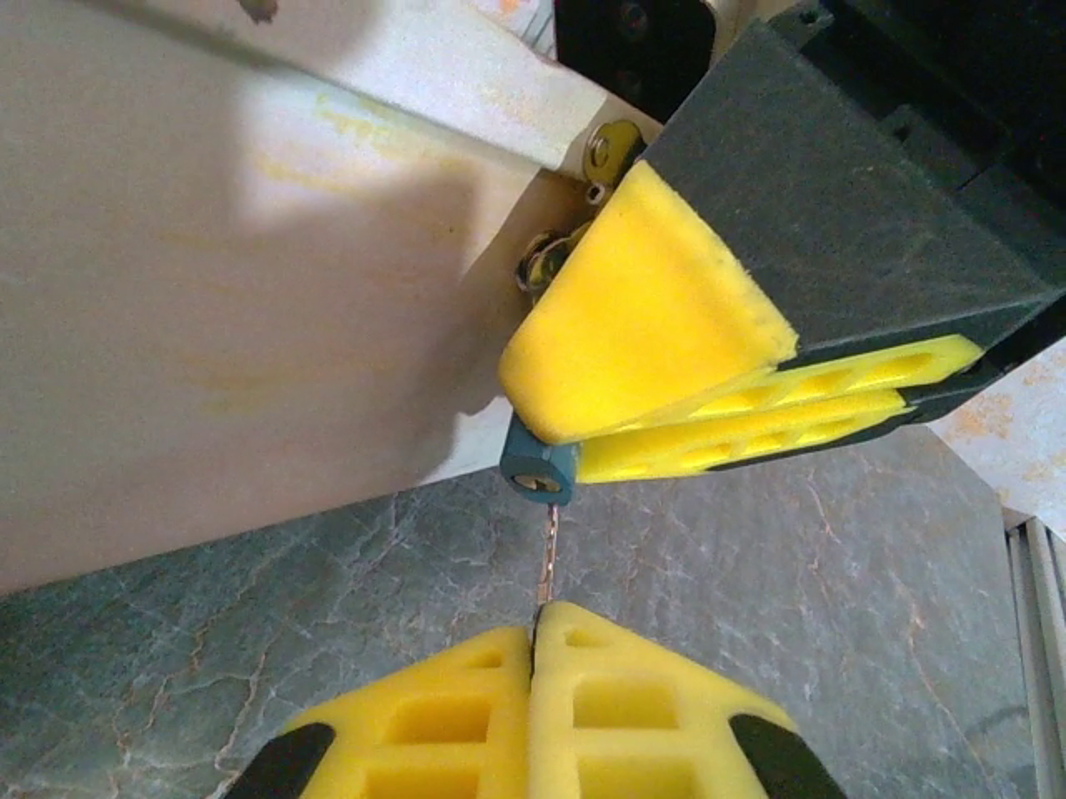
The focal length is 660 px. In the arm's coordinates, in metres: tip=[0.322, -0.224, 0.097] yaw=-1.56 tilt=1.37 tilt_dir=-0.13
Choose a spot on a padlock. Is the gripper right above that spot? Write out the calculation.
Padlock: at (542, 461)
Going straight down, the gripper lands: below the picture
Error right in the picture ≈ -0.007 m
Error up in the picture ≈ 0.022 m
Picture right, in the arm's axes = (cos(yaw), sin(yaw)) = (cos(-1.56), sin(-1.56)) = (0.011, -1.000)
Picture up, in the arm's axes = (-sin(yaw), cos(yaw)) = (1.000, 0.011)
Move = error right * picture right + error up * picture up = -0.007 * (0.011, -1.000) + 0.022 * (1.000, 0.011) = (0.022, 0.007) m
Target = tip + move = (0.322, -0.224) + (0.022, 0.007) = (0.344, -0.217) m
Distance to move = sqrt(0.022^2 + 0.007^2) = 0.023 m
Lined up (within 0.02 m)? 0.023 >= 0.02, so no
